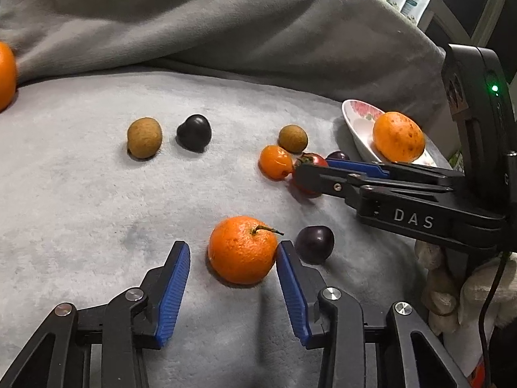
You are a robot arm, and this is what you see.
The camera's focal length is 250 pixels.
Input: A caption banner slides in from one edge of the photo. From which edge, top or bottom, must it come to cover the small orange fruit @ (241, 251) before the cherry tomato @ (274, 160)?
Output: Bottom
Input: If this photo were converted to a disparity image with closer points shown lighter, which would be darker, the larger orange @ (397, 137) or the small orange fruit @ (241, 251)?
Output: The larger orange
Input: If a gradient fades the image to black at its bottom edge, which of the small orange fruit @ (241, 251) or the cherry tomato @ (274, 160) would be dimmed more?
Output: The small orange fruit
Input: Would sliding the larger orange @ (397, 137) leftward in the image start closing the horizontal gap to the cherry tomato @ (274, 160)?
Output: Yes
Input: If the camera can't move and both are equally far away, which of the larger orange @ (397, 137) or the cherry tomato @ (274, 160) would need a more telephoto setting to fill the picture?
Output: The cherry tomato
Input: From the camera's view, which side of the cherry tomato @ (274, 160) should you push, left or right, to slide it away from the larger orange @ (397, 137)?
Output: Right
